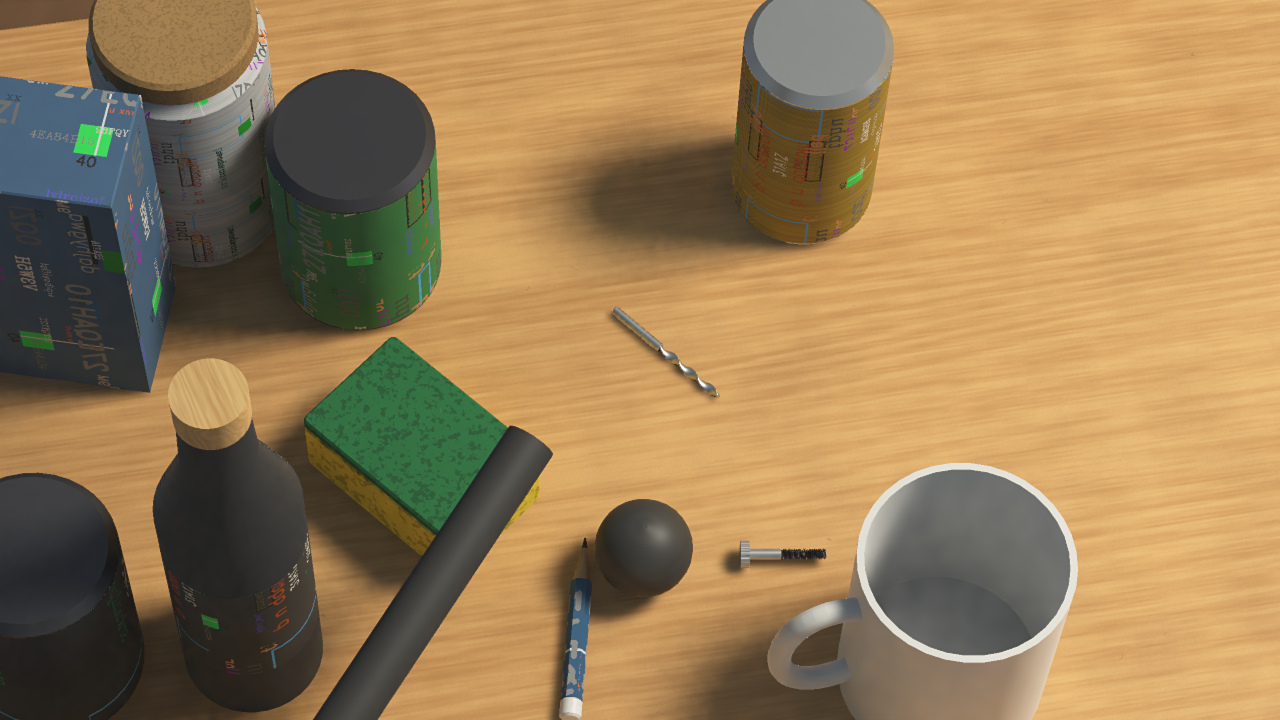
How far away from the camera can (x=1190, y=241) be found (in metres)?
1.590

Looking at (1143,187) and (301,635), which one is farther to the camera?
(1143,187)

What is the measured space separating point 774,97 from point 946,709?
0.911 ft

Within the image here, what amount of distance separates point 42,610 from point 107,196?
0.172 metres

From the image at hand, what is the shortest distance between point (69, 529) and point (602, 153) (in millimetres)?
351

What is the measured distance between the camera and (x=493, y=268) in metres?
1.574

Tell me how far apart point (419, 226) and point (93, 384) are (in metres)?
0.169

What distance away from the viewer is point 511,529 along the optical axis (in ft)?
4.951

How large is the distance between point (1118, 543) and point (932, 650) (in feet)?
0.580

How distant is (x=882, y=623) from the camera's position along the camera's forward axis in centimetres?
137.5

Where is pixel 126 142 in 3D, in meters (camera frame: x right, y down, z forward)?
(-0.213, -0.090, 1.414)

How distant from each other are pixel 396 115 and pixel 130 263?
0.132 metres

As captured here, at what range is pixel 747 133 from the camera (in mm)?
1529

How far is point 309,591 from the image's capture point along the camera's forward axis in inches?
55.44

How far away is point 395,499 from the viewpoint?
1471mm

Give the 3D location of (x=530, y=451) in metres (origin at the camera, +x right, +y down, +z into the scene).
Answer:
(-0.045, 0.037, 1.389)

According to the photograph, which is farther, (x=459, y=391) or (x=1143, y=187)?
(x=1143, y=187)

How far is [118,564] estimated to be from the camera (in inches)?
54.36

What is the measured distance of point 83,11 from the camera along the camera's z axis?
2638 millimetres

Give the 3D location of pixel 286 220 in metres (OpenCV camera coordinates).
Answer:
(-0.154, -0.061, 1.492)
